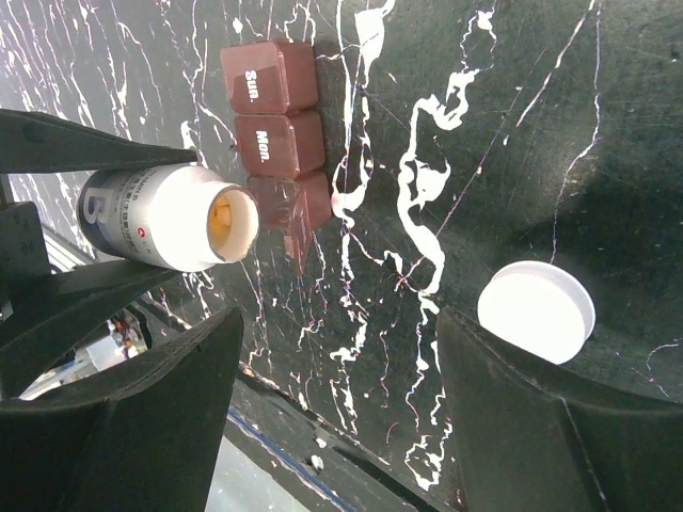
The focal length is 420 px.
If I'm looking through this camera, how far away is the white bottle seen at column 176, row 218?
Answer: 0.179 m.
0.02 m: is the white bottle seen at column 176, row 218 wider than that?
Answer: Yes.
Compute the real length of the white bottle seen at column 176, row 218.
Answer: 0.089 m.
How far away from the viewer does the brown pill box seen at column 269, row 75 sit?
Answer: 0.172 m.
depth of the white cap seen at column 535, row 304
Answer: 0.150 m.
